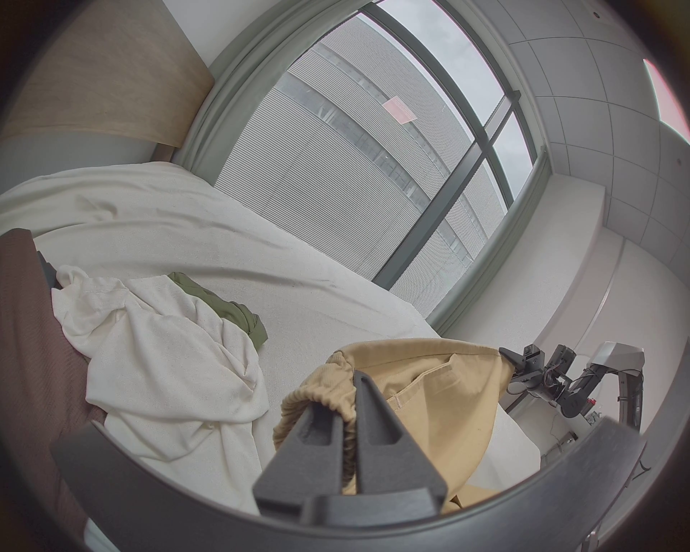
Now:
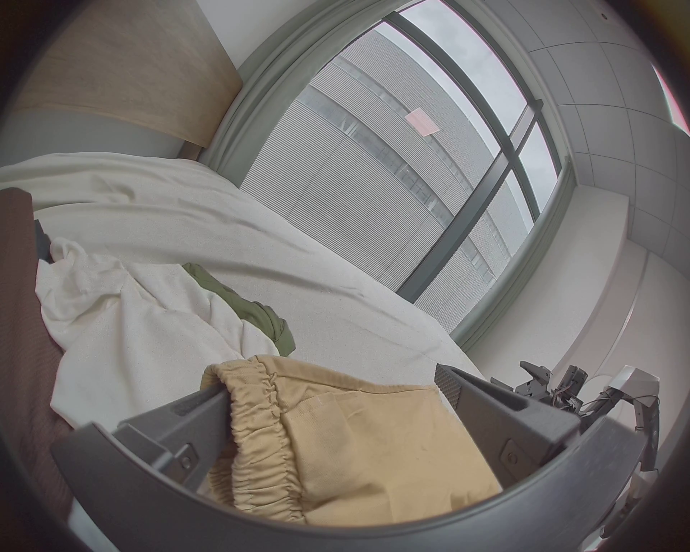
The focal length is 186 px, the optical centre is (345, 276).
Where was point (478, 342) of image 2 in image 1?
[455, 324]
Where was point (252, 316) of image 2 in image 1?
[229, 314]
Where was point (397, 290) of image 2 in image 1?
[374, 277]
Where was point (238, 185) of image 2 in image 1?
[213, 183]
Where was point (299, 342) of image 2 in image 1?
[271, 333]
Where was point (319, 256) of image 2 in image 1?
[294, 249]
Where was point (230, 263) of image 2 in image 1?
[209, 267]
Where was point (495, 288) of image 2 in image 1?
[472, 271]
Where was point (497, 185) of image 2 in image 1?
[471, 172]
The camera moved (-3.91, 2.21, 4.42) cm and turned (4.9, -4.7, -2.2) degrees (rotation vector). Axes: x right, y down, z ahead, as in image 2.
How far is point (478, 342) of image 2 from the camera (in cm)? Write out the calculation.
Same point in image 1: (455, 324)
Lens distortion: too large to triangulate
Depth by eye ≈ 163.3 cm
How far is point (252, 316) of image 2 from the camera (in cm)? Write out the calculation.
Same point in image 1: (229, 314)
Lens distortion: too large to triangulate
Depth by eye ≈ 18.7 cm
